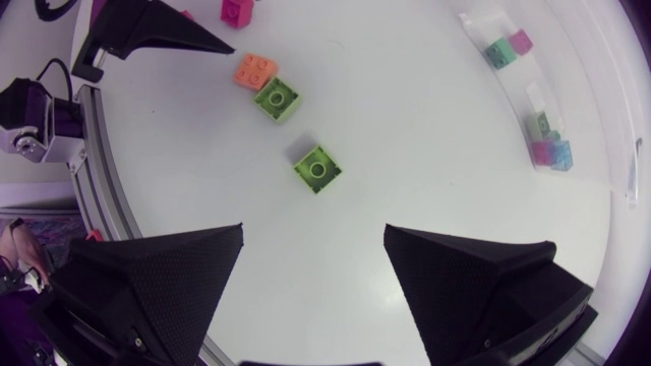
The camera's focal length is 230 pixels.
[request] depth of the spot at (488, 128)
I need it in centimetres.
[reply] 21.0
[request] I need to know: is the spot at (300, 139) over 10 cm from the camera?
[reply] Yes.
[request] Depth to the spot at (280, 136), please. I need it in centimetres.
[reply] 21.7
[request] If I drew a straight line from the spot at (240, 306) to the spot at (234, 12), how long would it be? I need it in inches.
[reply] 12.9
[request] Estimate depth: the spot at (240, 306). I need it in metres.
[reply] 0.221
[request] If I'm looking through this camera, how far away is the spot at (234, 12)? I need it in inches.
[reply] 7.8
